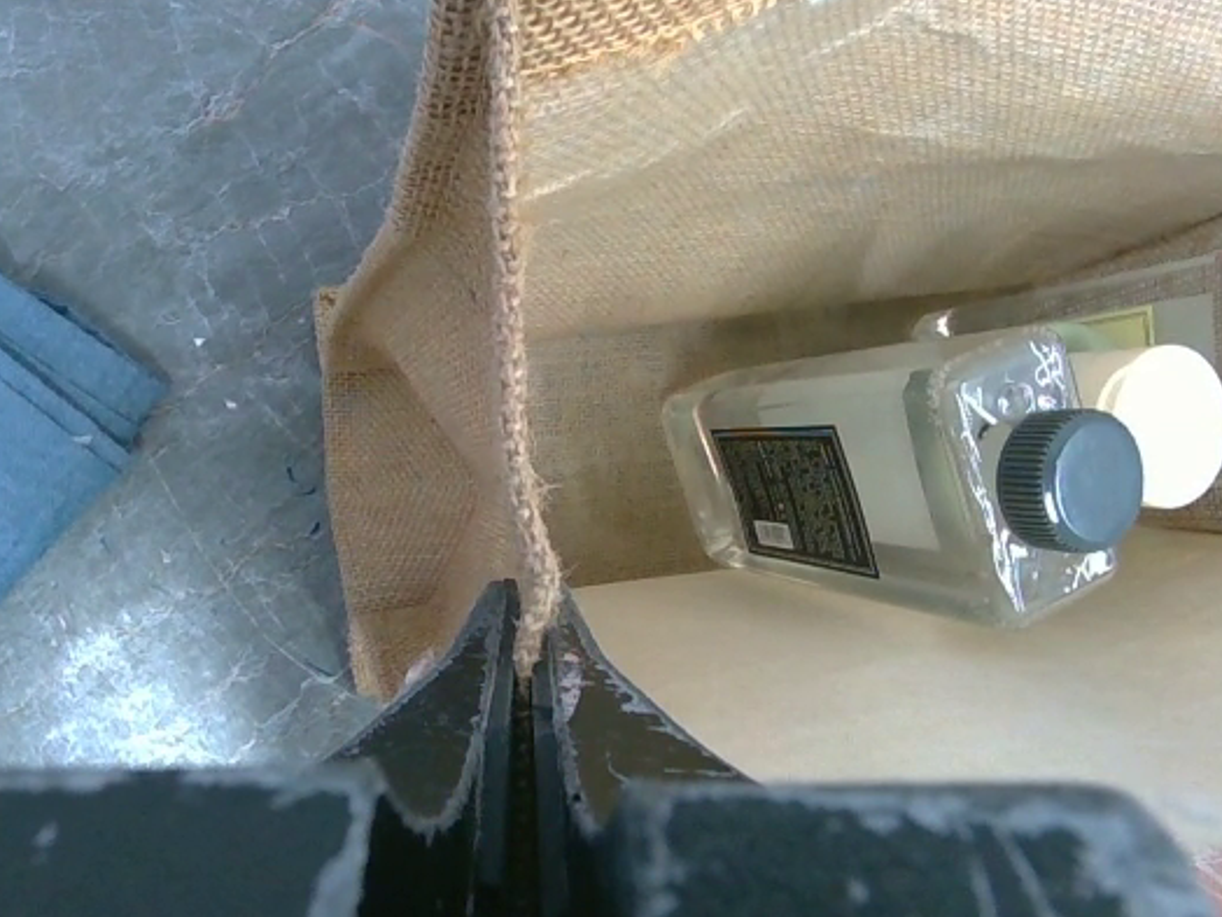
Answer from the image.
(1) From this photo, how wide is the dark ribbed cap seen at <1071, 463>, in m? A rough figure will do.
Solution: 0.03 m
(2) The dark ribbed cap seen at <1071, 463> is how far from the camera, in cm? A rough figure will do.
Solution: 21 cm
